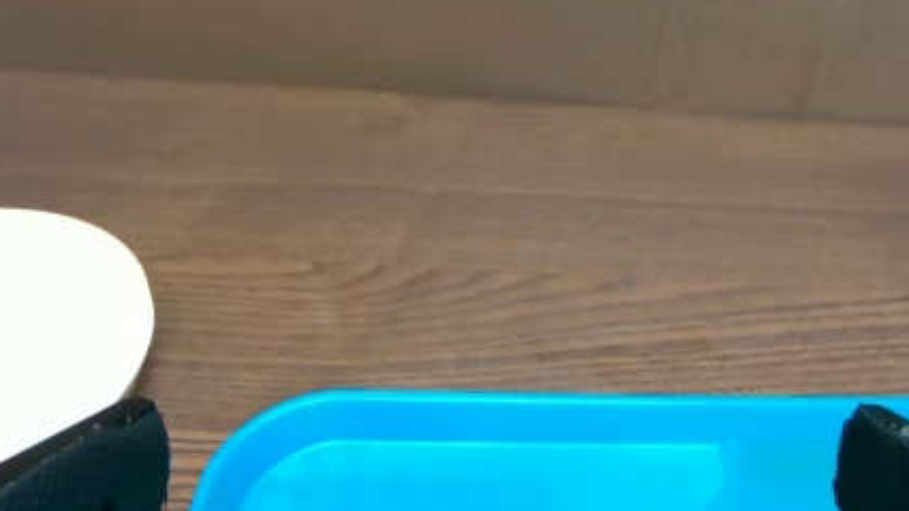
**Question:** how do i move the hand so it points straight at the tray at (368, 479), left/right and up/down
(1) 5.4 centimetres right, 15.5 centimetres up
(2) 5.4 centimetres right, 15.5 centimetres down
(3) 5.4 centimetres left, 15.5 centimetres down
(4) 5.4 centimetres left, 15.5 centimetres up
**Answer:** 3

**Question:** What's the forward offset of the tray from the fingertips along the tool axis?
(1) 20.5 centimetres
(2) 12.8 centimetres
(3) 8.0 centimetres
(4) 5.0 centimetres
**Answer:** 2

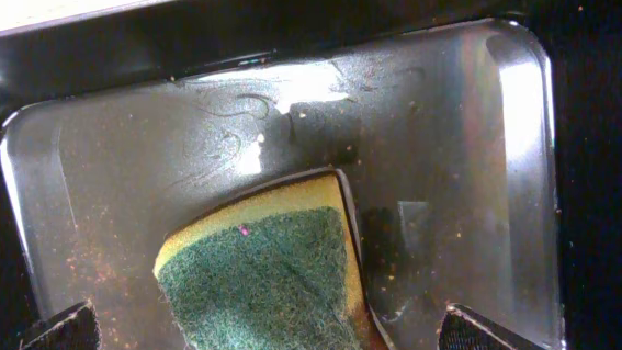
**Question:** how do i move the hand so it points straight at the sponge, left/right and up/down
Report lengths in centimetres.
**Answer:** 0.3 centimetres left, 1.5 centimetres up

